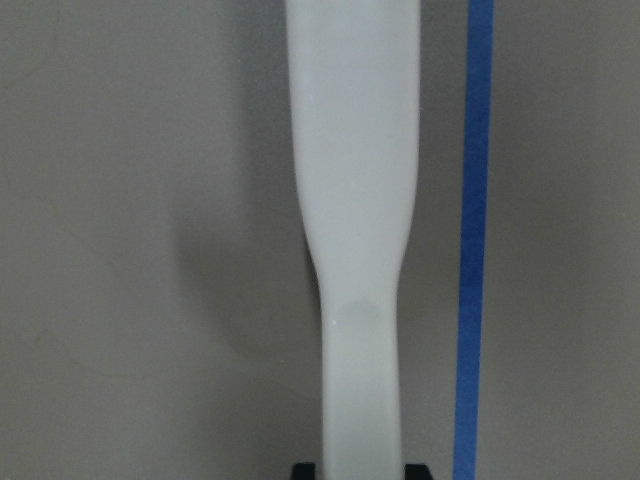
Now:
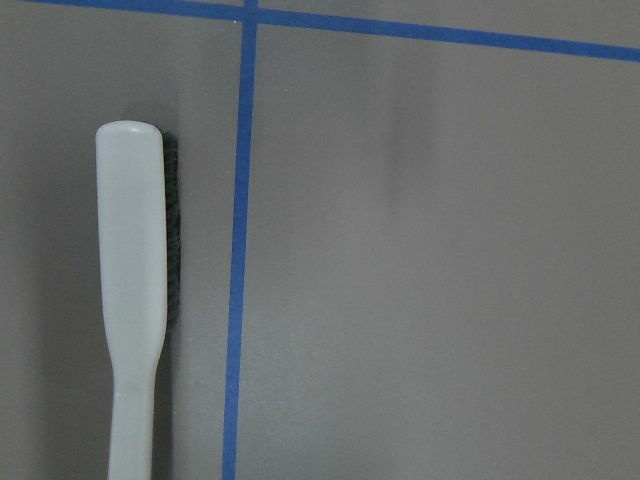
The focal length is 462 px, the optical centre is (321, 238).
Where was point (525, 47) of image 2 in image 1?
out of view
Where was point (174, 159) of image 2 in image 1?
out of view
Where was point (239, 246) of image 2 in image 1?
[481, 79]
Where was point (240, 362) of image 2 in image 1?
[484, 291]
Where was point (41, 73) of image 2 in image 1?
out of view
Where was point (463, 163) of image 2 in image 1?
out of view
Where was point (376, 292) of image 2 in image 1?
out of view
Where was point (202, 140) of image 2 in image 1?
out of view
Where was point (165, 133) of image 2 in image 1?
out of view
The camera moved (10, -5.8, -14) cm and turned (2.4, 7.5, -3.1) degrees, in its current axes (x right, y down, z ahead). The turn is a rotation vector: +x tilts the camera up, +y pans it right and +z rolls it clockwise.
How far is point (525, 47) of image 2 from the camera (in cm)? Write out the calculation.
In image 1: out of view, so can't triangulate
Estimated depth ≈ 33.6 cm
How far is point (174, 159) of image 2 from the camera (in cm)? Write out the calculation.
In image 1: out of view, so can't triangulate
Estimated depth ≈ 32.2 cm
